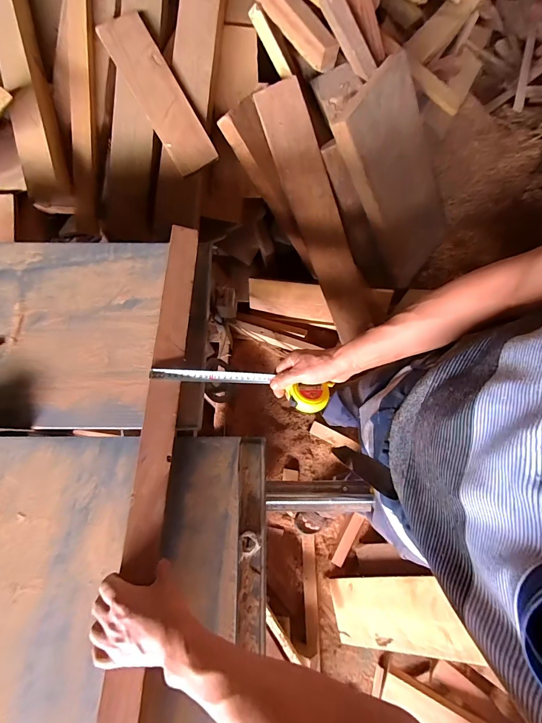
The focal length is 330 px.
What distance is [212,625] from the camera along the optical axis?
0.513 m

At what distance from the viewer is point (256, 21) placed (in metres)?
1.022

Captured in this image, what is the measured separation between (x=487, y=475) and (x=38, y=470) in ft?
2.244

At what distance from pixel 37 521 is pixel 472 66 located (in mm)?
2108

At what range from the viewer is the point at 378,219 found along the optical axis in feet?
3.980

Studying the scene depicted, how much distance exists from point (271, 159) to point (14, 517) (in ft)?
3.594

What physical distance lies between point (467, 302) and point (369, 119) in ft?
2.718

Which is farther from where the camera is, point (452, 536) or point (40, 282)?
point (40, 282)

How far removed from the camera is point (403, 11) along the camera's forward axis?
1243mm

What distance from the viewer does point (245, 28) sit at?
41.06 inches

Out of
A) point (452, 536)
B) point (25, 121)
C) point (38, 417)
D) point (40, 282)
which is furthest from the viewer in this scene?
point (25, 121)

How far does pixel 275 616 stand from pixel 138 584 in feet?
2.705

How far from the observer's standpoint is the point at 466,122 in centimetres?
146.3

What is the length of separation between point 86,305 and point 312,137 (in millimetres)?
832

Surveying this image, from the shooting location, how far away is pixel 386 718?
260 mm

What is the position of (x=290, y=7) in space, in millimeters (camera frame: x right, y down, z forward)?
(57, -1072, 967)

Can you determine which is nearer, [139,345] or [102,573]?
[102,573]

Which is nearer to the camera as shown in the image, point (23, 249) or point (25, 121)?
point (23, 249)

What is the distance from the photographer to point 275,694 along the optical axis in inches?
11.88

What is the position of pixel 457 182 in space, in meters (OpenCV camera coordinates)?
(0.828, -0.800, 1.447)

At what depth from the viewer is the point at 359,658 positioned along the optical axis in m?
1.115

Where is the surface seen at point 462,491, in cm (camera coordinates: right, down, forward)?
(16.2, 11.0, 28.5)

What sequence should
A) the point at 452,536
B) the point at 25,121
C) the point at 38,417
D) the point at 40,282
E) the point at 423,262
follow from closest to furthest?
the point at 452,536 → the point at 38,417 → the point at 40,282 → the point at 25,121 → the point at 423,262
